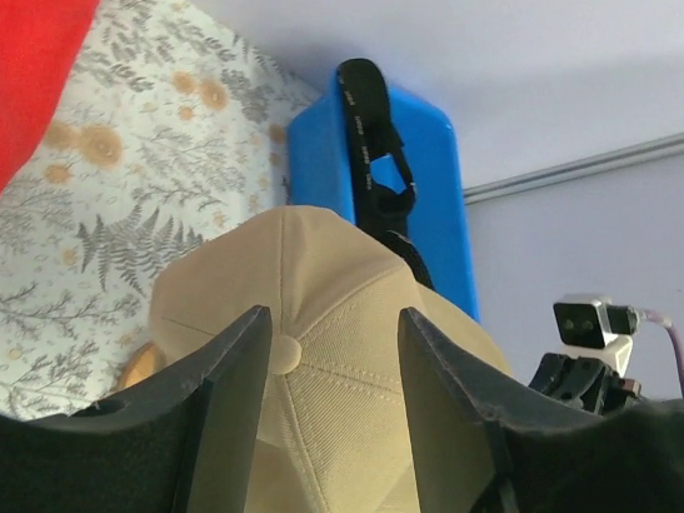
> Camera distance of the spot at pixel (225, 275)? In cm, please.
Around 22.8 centimeters
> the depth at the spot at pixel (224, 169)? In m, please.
Around 0.611 meters
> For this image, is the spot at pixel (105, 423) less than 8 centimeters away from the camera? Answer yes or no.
Yes
